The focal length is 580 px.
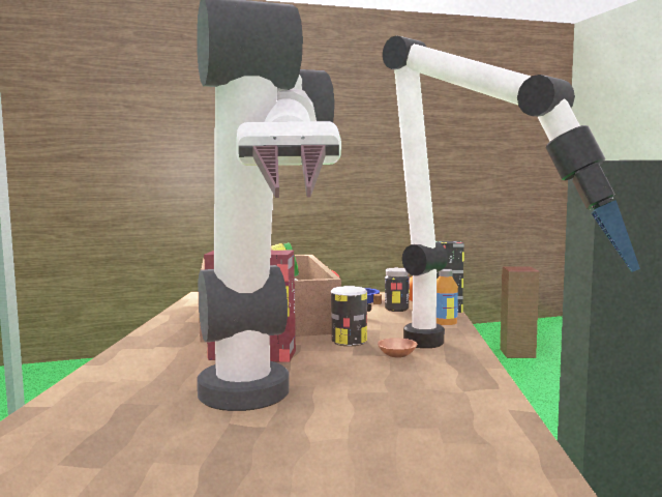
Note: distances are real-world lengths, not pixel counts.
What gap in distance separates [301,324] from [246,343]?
38.2 cm

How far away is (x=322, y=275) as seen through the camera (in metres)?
1.407

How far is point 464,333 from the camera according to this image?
4.121 ft

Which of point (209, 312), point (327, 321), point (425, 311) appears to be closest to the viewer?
point (209, 312)

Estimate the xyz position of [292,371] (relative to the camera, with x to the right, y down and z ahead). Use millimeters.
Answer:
(-68, 216, 1027)

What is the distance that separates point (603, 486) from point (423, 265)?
58.58 inches

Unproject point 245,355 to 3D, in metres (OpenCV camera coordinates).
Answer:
(-0.128, 0.160, 0.873)

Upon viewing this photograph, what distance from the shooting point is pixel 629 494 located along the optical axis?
82.05 inches

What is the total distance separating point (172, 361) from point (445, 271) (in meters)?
0.627

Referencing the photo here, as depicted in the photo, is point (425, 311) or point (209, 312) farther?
point (425, 311)

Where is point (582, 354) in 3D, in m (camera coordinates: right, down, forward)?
(0.900, 0.379, 2.082)

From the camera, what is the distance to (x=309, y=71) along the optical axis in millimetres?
863

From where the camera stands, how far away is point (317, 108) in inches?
33.11

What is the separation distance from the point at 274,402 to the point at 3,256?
174.8cm

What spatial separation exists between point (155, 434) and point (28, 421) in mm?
198

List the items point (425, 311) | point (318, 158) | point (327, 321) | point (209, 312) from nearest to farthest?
1. point (318, 158)
2. point (209, 312)
3. point (425, 311)
4. point (327, 321)

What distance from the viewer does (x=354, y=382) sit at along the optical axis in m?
0.968

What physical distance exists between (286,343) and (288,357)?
0.091 ft

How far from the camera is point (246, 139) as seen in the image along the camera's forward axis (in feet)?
2.320

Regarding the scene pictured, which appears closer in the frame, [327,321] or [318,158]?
[318,158]

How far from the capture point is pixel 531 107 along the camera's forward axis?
911mm

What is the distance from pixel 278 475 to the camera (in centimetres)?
67.0

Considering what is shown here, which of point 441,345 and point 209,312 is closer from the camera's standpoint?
point 209,312
